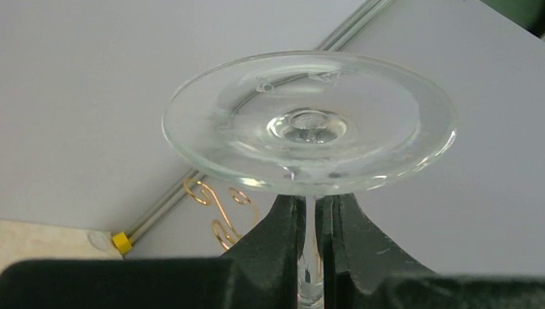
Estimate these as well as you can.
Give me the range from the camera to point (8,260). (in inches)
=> The depth is 27.9in.
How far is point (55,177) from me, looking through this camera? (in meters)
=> Approximately 0.767m.
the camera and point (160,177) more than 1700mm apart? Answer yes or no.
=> no
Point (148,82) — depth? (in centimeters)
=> I'd estimate 73.1cm.
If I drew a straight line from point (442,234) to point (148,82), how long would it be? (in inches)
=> Approximately 22.7in.
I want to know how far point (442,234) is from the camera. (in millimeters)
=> Looks like 728mm.
